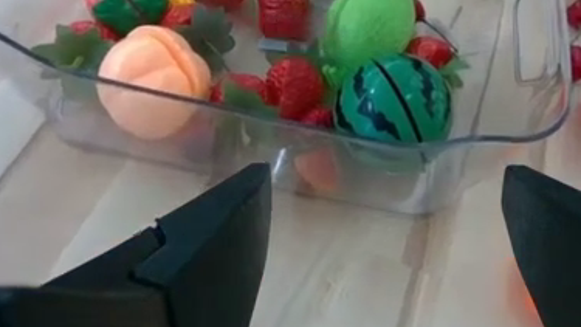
Q1. If the camera wanted to lean toward the striped watermelon, which way would it lean, right or left?
A. left B. right
A1. B

Q2. If the robot grabbed at the view's centre and missed the striped watermelon, on which side of the striped watermelon did that attempt land, right or left?
A. right B. left
A2. B

